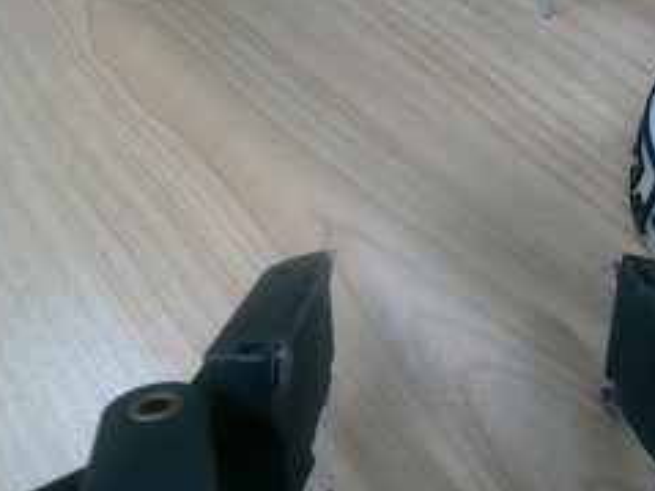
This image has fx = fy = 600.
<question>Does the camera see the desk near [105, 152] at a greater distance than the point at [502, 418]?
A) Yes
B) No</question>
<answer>A) Yes</answer>
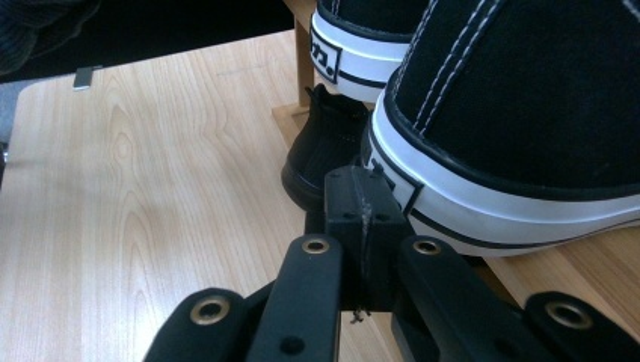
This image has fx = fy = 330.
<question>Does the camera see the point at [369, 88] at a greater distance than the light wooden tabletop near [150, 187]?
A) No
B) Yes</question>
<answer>A) No</answer>
